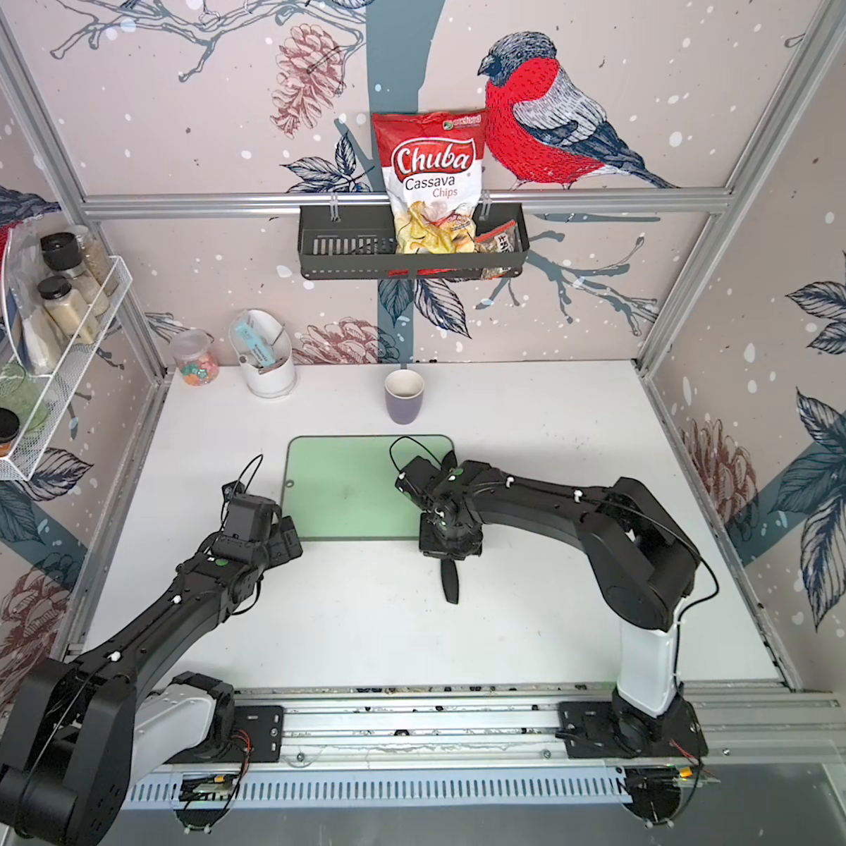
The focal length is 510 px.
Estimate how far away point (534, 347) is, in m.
1.257
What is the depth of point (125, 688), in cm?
43.1
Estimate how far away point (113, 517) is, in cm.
103.3
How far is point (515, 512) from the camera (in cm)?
60.2
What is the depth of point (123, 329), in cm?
113.7
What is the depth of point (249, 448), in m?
1.076
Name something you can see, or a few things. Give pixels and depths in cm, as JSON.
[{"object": "small dark snack packet", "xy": [507, 238], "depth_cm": 87.6}, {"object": "glass jar with candies", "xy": [196, 354], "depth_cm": 114.8}, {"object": "teal packet in holder", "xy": [261, 350], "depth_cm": 106.1}]
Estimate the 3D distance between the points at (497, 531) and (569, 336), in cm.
55.2
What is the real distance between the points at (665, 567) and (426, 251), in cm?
58.9
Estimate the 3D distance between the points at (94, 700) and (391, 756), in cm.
47.7
